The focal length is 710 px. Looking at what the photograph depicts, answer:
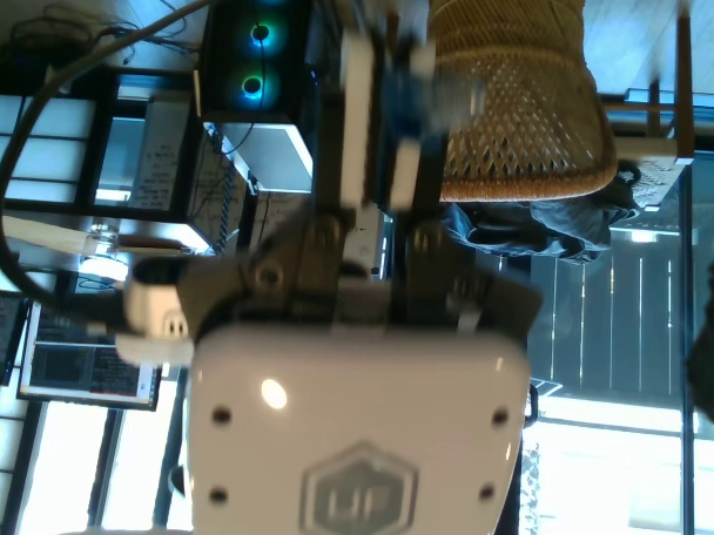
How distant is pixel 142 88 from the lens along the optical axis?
2598 mm

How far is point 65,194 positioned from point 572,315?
2.166m

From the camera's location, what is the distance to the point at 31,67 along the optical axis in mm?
2573

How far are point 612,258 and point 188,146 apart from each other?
213.7cm

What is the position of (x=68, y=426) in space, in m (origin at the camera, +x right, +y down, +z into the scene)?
(-1.070, 0.591, 2.678)

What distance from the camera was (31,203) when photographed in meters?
1.840

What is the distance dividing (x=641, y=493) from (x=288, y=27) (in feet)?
8.026

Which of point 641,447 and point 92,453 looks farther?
point 641,447

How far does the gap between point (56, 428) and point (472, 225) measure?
172.6 cm

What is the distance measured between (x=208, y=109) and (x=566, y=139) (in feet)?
2.876

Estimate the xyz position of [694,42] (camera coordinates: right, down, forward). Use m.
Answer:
(0.950, -0.633, 2.029)

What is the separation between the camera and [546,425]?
3.206 meters

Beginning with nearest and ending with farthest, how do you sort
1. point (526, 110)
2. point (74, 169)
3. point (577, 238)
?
point (526, 110), point (577, 238), point (74, 169)

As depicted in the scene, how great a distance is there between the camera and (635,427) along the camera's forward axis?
3.092 meters

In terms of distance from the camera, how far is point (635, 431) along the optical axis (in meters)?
3.093

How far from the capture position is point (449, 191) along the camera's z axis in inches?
55.41

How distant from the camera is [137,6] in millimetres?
2238

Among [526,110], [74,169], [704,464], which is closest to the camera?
[526,110]

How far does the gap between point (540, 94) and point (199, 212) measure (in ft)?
3.094

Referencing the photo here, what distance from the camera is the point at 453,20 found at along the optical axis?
162.6 centimetres

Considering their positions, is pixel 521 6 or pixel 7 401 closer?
pixel 521 6

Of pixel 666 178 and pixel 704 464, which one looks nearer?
pixel 666 178

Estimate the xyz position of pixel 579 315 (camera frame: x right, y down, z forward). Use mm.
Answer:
(1001, 214, 3227)
